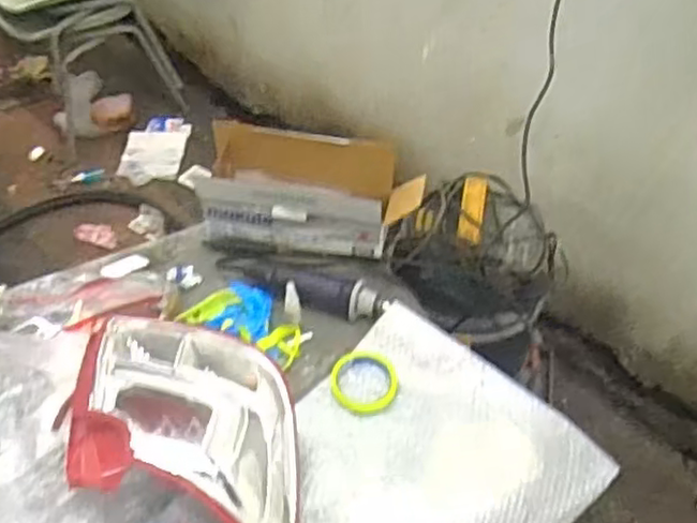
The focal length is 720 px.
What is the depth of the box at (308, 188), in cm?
124.4
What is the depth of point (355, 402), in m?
1.056
